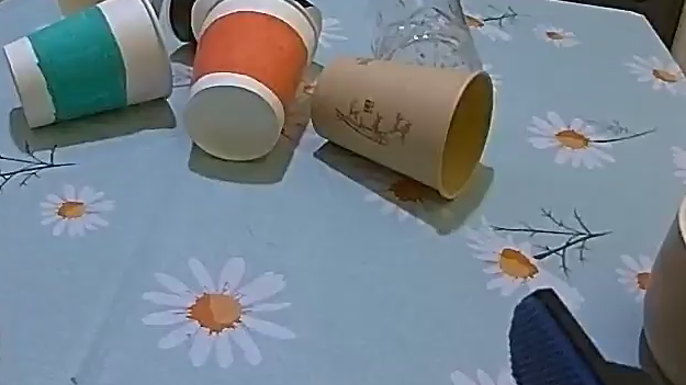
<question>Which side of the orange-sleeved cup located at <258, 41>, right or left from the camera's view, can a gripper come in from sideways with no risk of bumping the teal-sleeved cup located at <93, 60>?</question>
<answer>right</answer>
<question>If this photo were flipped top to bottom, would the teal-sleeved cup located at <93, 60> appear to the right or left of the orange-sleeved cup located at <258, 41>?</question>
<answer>left</answer>
